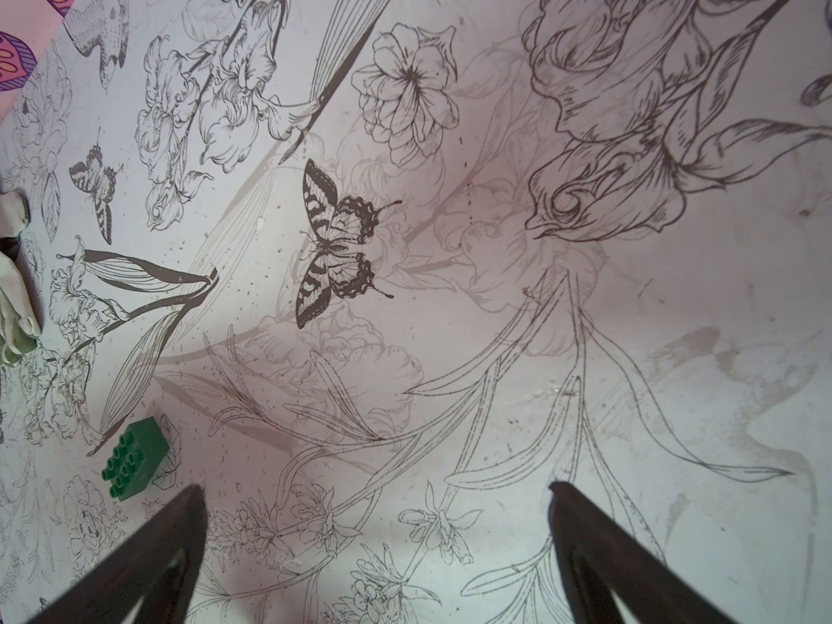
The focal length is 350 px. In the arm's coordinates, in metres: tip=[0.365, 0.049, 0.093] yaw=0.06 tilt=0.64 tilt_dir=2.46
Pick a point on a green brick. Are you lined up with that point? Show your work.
Green brick: at (140, 451)
Where the gripper would land if lowered straight down: (464, 411)
Offset right in the image ≈ -0.251 m
Offset up in the image ≈ -0.067 m
Image right, in the arm's axes = (cos(yaw), sin(yaw)) = (cos(0.06), sin(0.06)) = (0.998, 0.060)
Image up, in the arm's axes = (-sin(yaw), cos(yaw)) = (-0.060, 0.998)
Move = offset right × image right + offset up × image up = -0.251 × (0.998, 0.060) + (-0.067) × (-0.060, 0.998) = (-0.246, -0.082) m
Goal = tip + move = (0.365, 0.049) + (-0.246, -0.082) = (0.119, -0.033) m
Distance to move = √((-0.246)² + (-0.082)²) = 0.259 m
Lined up (within 0.02 m)? 0.259 ≥ 0.02, so no
